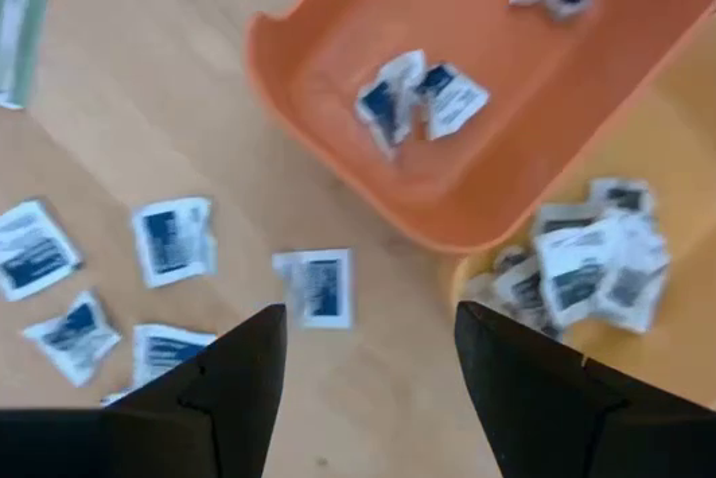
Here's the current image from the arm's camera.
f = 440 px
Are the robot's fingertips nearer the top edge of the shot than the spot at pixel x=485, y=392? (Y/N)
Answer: Y
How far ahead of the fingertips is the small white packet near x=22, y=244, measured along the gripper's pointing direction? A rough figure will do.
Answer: 142 mm
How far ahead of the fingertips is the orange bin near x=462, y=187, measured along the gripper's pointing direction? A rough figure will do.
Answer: 153 mm
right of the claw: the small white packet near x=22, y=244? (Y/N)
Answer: N
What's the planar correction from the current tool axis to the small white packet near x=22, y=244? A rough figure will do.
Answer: 191 mm to the left, 33 mm down
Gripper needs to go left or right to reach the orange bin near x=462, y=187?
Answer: Right
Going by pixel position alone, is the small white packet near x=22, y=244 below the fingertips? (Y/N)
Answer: N
